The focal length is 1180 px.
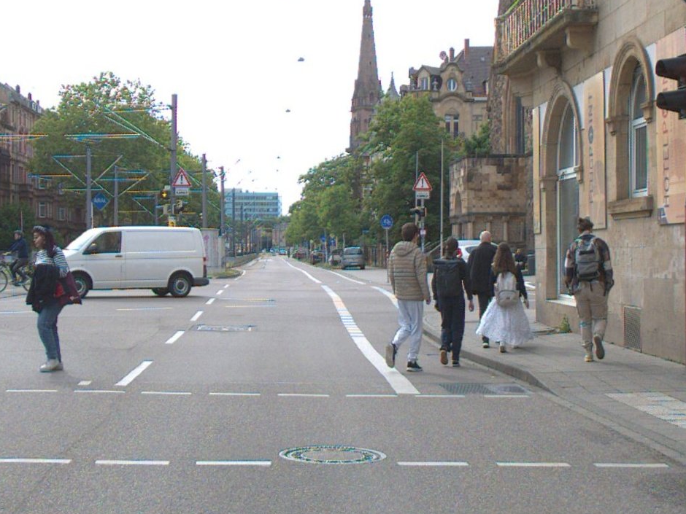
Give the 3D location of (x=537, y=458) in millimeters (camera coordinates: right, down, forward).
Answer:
(1375, 1366, 8430)

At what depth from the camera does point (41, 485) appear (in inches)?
285

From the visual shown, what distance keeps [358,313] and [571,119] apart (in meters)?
8.38

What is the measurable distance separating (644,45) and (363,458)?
29.8 feet

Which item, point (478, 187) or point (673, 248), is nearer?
point (673, 248)

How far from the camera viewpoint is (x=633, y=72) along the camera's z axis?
16.6 metres

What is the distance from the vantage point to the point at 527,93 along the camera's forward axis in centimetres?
2242

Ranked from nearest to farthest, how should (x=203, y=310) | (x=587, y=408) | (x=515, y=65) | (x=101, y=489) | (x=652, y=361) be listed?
1. (x=101, y=489)
2. (x=587, y=408)
3. (x=652, y=361)
4. (x=515, y=65)
5. (x=203, y=310)

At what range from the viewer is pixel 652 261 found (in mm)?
15456

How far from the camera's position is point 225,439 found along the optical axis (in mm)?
9064

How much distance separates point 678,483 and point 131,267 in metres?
26.7

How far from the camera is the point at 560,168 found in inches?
834

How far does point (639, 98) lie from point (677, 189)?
2736 millimetres

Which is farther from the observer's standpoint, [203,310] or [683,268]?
[203,310]

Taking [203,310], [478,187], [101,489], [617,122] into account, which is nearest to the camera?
[101,489]

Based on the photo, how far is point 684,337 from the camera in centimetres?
1424

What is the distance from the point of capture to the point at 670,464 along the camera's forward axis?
8.29 metres

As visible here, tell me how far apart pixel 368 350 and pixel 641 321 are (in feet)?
14.3

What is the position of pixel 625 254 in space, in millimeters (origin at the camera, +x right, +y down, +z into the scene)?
(3933, -32, 16600)

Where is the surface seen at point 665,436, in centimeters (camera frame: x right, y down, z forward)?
(262, 139, 970)

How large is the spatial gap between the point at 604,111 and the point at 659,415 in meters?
7.67

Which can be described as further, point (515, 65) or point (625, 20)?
point (515, 65)

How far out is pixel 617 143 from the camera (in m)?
16.9
